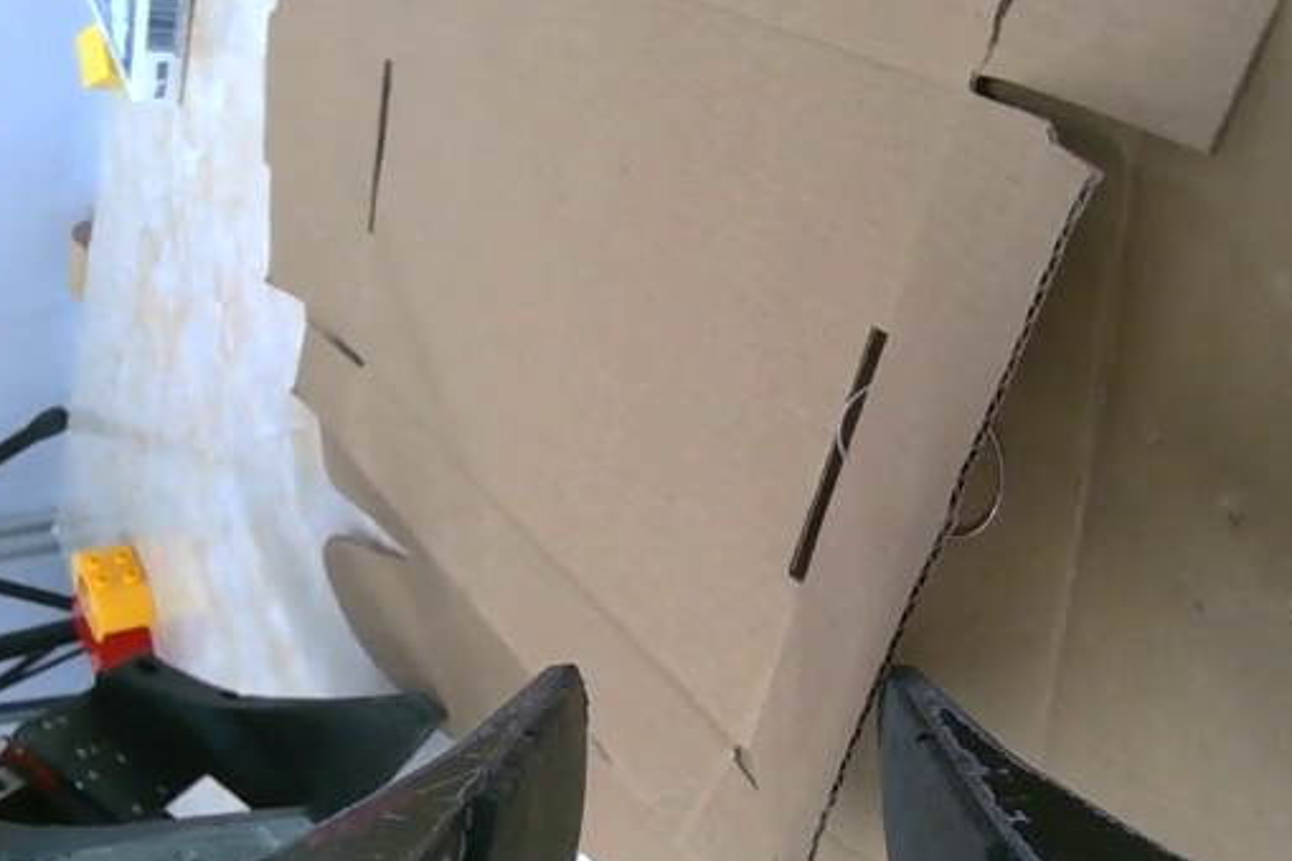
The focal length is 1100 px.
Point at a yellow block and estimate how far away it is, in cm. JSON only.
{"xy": [115, 600], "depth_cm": 67.7}
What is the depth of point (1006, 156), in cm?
17.3
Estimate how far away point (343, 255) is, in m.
0.368
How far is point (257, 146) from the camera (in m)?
0.417
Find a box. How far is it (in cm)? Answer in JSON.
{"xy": [704, 168], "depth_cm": 22.8}
